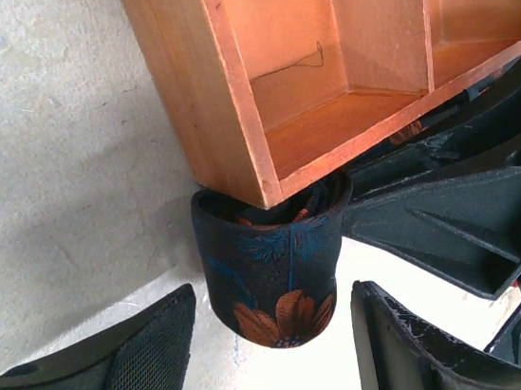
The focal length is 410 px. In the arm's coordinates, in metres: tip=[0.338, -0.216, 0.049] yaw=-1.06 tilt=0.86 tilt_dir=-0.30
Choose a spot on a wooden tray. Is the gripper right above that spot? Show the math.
Wooden tray: at (296, 71)
Spot straight below the gripper: (280, 291)
Offset right in the image: about 0.035 m
Offset up in the image: about 0.078 m
Image right, in the arm's axes = (cos(yaw), sin(yaw)) = (cos(-1.06), sin(-1.06)) = (0.489, -0.872)
Image up, in the arm's axes = (-sin(yaw), cos(yaw)) = (0.872, 0.489)
Move = offset right * image right + offset up * image up = 0.035 * (0.489, -0.872) + 0.078 * (0.872, 0.489) = (0.085, 0.008) m
Goal = tip + move = (0.338, -0.216) + (0.085, 0.008) = (0.423, -0.208) m
Length of the move = sqrt(0.085^2 + 0.008^2) = 0.085 m
Lined up (within 0.02 m)? 0.085 >= 0.02, so no
